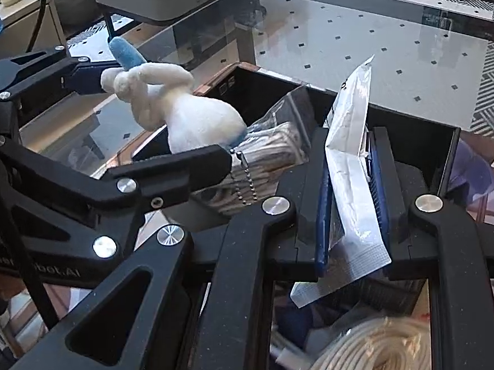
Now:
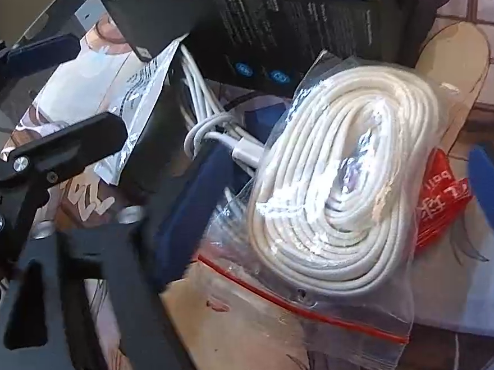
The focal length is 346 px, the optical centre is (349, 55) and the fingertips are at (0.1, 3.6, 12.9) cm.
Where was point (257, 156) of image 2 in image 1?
[298, 367]
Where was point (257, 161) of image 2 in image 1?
out of view
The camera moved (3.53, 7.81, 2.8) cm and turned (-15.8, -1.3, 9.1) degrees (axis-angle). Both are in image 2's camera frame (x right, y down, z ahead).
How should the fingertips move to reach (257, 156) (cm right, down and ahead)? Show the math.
Same point in image 1: (298, 367)
Lens distortion: noticeable, but triangulation still works here
Without the rotation = (298, 367) rotated by (15.8, 1.3, -9.1) degrees = (349, 228)
Parallax in x = 349 - 257 = 92 px
Pixels from centre = 349 - 349 = 0 px
Depth = (focal length · move right - pixels from centre · move ahead) / parallax = (346 · 3.53 - 0 · 2.8) / 92 = (1221.38 - 0) / 92 = 1221.38 / 92 = 13.3 cm
Right of the camera ≈ -3.7 cm
Down from the camera ≈ 4.1 cm
Offset = (right, down, depth) - fingertips = (-3.7, 4.1, 13.3) - (0.1, 3.6, 12.9) = (-3.8, 0.5, 0.4) cm
Between the fingers? maybe
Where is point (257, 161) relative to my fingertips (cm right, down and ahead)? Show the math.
Same point in image 1: out of view, so can't triangulate
Depth ≈ 12.9 cm
Right of the camera ≈ -3.6 cm
Down from the camera ≈ 4.2 cm
Offset = (right, down, depth) - fingertips = (-3.6, 4.2, 12.9) - (0.1, 3.6, 12.9) = (-3.7, 0.6, 0.0) cm
Between the fingers? maybe
